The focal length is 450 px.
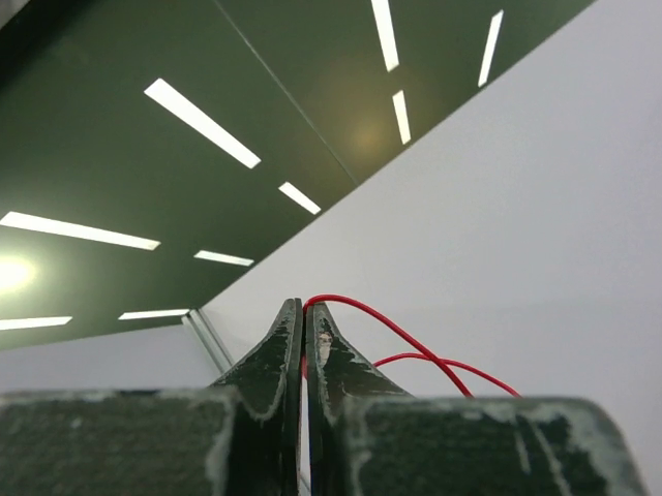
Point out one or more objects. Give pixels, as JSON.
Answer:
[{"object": "red cable", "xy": [404, 336]}]

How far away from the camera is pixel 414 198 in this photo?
2.458 ft

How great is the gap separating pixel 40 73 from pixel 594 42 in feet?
7.266

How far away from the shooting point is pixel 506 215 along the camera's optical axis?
71.4 cm

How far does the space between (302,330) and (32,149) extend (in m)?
2.334

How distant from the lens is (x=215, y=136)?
5.994 ft

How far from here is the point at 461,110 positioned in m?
0.742

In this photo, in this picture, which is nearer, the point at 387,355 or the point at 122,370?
the point at 122,370

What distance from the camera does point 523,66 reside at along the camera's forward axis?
28.49 inches

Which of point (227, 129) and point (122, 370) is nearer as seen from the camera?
point (122, 370)

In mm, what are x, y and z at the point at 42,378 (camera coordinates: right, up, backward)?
(-327, -148, -489)

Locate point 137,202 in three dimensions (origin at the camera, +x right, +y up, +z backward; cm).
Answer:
(-82.4, 19.6, -186.0)

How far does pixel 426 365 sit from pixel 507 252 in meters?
0.219

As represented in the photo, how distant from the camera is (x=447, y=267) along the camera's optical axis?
0.728 meters

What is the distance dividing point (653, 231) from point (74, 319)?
203.9 cm

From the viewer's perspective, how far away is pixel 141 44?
190.2 cm

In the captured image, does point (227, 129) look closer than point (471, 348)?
No

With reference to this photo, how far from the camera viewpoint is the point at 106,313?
1.886 meters
